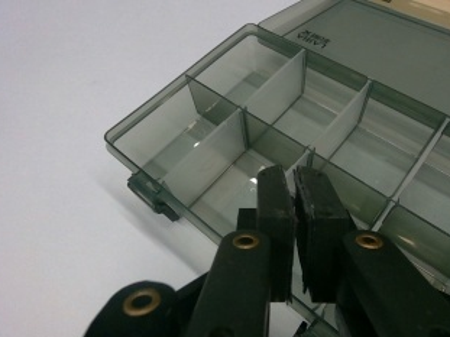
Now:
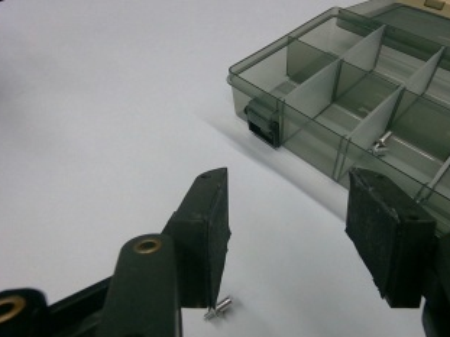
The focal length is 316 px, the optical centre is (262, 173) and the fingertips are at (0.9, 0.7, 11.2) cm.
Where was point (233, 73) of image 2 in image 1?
[108, 140]
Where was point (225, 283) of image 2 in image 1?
out of view
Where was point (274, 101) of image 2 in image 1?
[151, 184]
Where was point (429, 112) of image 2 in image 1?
[343, 179]
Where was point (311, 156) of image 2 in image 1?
[212, 229]
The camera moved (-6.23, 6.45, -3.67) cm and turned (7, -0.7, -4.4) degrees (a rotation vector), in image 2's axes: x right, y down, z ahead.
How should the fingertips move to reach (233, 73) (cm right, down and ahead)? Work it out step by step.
Match in image 1: (108, 140)
Lens distortion: small
Without the rotation = (108, 140) rotated by (-7, 0.7, 4.4) degrees = (115, 167)
Disparity in x = 115 - 233 = -118 px
Pixels from centre = 115 - 262 = -147 px
Depth = (focal length * move right - pixels from centre * move ahead) / disparity = (316 * (-6.23) - (-147) * (-3.67)) / (-118) = (-1968.68 - 539.49) / (-118) = -2508.17 / (-118) = 21.3 cm
Right of the camera = (x - centre x) * depth / focal length = (233 - 262) * 21.3 / 316 = -2.0 cm
Down from the camera = (y - centre y) * depth / focal length = (73 - 173) * 21.3 / 316 = -6.7 cm
From the fingertips = (right, down, depth) - fingertips = (-2.0, -6.7, 21.3) - (0.9, 0.7, 11.2) = (-2.9, -7.4, 10.1) cm
Between the fingers? no
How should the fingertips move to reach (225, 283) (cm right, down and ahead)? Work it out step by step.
Match in image 1: out of view, so can't triangulate
Estimated depth: about 16.8 cm
Right of the camera = (x - centre x) * depth / focal length = (225 - 262) * 16.8 / 316 = -2.0 cm
Down from the camera = (y - centre y) * depth / focal length = (283 - 173) * 16.8 / 316 = 5.8 cm
From the fingertips = (right, down, depth) - fingertips = (-2.0, 5.8, 16.8) - (0.9, 0.7, 11.2) = (-2.9, 5.1, 5.6) cm
Between the fingers? no
